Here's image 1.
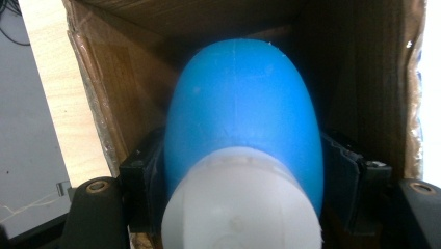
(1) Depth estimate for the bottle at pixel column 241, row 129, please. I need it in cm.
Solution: 7.1 cm
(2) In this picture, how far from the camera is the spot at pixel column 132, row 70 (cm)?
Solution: 9.5 cm
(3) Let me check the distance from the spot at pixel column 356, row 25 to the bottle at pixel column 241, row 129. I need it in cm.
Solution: 6.4 cm
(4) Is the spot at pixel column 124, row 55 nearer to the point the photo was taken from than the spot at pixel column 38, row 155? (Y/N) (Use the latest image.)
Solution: Y
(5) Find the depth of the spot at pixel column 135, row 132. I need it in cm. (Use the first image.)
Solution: 7.8 cm
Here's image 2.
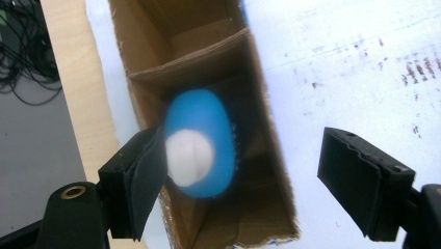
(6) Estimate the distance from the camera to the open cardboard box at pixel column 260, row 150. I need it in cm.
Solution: 31.8 cm
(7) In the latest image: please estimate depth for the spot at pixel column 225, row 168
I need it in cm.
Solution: 15.5 cm
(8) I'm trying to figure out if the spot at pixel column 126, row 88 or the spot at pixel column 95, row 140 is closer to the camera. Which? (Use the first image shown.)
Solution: The spot at pixel column 126, row 88
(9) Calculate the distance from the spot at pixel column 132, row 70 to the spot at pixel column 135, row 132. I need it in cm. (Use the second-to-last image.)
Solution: 3.1 cm
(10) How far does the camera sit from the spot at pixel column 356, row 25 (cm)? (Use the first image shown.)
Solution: 8.8 cm
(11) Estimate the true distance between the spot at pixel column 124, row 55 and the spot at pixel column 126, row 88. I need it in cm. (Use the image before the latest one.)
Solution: 1.3 cm
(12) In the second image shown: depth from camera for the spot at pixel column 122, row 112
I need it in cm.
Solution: 34.9 cm
